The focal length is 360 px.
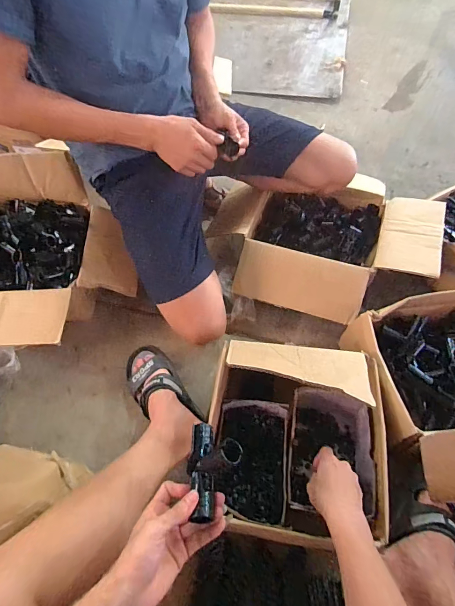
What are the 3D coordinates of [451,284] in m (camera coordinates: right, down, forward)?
(0.545, -0.044, 0.880)

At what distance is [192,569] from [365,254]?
2.766 feet

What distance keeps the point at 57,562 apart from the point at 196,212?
656 millimetres

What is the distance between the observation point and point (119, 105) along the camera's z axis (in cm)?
70.4

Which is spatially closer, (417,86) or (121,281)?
(121,281)

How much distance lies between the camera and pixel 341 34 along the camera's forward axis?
6.204ft

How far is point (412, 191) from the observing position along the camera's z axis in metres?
1.182

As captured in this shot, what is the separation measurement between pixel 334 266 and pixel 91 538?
0.692m

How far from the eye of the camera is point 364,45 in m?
1.816

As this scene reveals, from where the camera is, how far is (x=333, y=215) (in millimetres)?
1017

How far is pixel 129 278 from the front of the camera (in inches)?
35.47

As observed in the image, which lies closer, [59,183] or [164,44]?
[164,44]

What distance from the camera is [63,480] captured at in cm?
60.1

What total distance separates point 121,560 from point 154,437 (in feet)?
0.781

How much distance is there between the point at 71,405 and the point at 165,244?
1.370 feet

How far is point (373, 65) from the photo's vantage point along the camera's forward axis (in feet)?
5.565

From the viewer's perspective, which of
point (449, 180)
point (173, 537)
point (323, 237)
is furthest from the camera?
point (449, 180)

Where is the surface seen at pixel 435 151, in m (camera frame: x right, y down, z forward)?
(0.772, -0.562, 1.343)

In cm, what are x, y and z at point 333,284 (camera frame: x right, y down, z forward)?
(24.9, -4.4, 84.7)

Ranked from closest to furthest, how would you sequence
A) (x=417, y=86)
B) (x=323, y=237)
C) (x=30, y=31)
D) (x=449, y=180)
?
(x=30, y=31), (x=323, y=237), (x=449, y=180), (x=417, y=86)

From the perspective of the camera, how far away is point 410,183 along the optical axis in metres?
1.209

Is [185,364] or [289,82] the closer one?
[185,364]

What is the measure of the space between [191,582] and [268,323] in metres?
0.547
